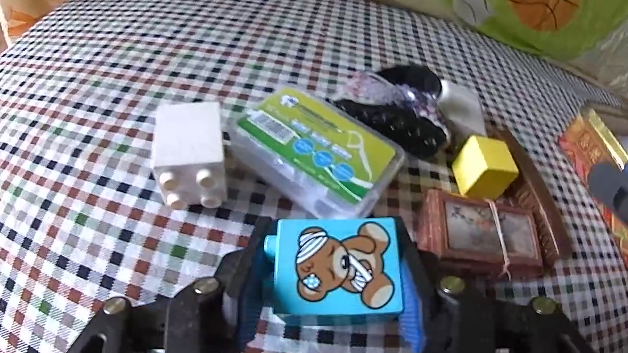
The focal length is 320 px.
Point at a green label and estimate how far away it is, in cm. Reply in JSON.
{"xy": [318, 152], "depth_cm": 14.7}
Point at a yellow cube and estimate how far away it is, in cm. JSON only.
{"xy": [484, 166], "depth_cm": 16.2}
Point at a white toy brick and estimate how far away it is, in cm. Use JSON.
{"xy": [189, 154], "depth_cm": 12.3}
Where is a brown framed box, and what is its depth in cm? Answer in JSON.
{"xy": [480, 232], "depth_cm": 14.3}
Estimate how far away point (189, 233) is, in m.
0.131
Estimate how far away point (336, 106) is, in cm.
18.2
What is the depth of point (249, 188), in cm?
15.5
